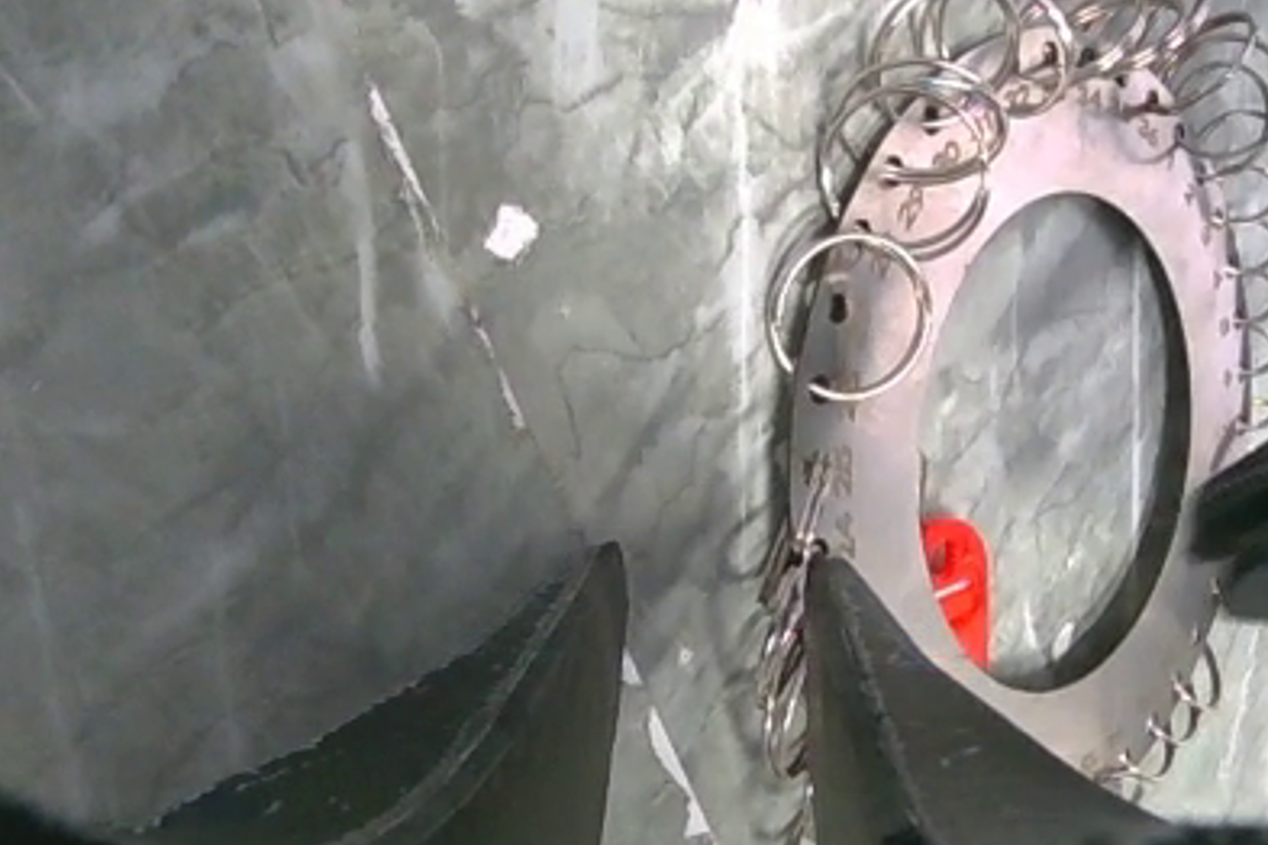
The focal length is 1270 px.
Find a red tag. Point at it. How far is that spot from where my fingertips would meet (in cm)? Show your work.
Where the fingertips would meet: pixel (710, 581), depth ~ 14.9 cm
Red tag: pixel (953, 549), depth ~ 19.9 cm
Forward = object depth - fingertip depth = 19.9 - 14.9 = 5.0 cm
Right of the fingertips ~ 3.6 cm
Down from the fingertips ~ 0.1 cm
Total distance = sqrt(forward**2 + right**2 + down**2) = sqrt(5.0**2 + 3.6**2 + 0.1**2) = 6.2 cm
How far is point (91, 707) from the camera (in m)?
0.115
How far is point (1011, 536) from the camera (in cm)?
22.0
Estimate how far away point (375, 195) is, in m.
0.128
